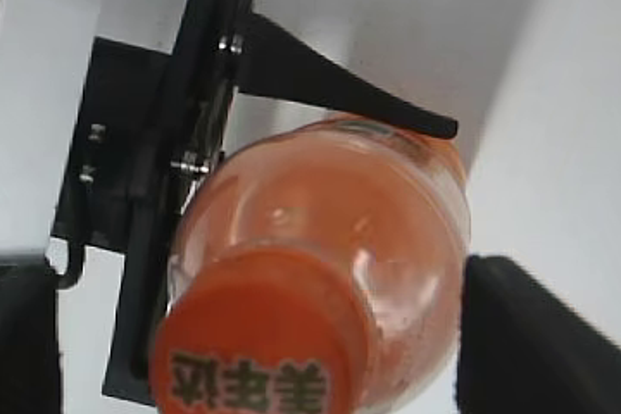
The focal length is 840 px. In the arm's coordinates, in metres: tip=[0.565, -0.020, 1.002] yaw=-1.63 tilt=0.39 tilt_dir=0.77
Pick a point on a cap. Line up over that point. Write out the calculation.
Cap: at (259, 356)
Where the gripper would land: (261, 327)
Error right in the image ≈ 0.002 m
Error up in the image ≈ -0.001 m
Image right, in the arm's axes = (cos(yaw), sin(yaw)) = (cos(-1.63), sin(-1.63)) = (-0.059, -0.998)
Image up, in the arm's axes = (-sin(yaw), cos(yaw)) = (0.998, -0.059)
Move = error right · image right + error up · image up = 0.002 · (-0.059, -0.998) + (-0.001) · (0.998, -0.059) = (-0.001, -0.002) m
Target = tip + move = (0.565, -0.020) + (-0.001, -0.002) = (0.564, -0.022) m
Length of the move = √((-0.001)² + (-0.002)²) = 0.002 m
Lined up before the move (within 0.02 m)? 0.002 < 0.02, so yes
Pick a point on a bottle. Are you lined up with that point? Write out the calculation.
Bottle: at (318, 257)
Where the gripper would land: (261, 327)
Error right in the image ≈ 0.007 m
Error up in the image ≈ 0.008 m
Image right, in the arm's axes = (cos(yaw), sin(yaw)) = (cos(-1.63), sin(-1.63)) = (-0.059, -0.998)
Image up, in the arm's axes = (-sin(yaw), cos(yaw)) = (0.998, -0.059)
Move = error right · image right + error up · image up = 0.007 · (-0.059, -0.998) + 0.008 · (0.998, -0.059) = (0.008, -0.007) m
Target = tip + move = (0.565, -0.020) + (0.008, -0.007) = (0.573, -0.027) m
Length of the move = √(0.008² + (-0.007)²) = 0.011 m
Lined up (within 0.02 m)? 0.011 < 0.02, so yes
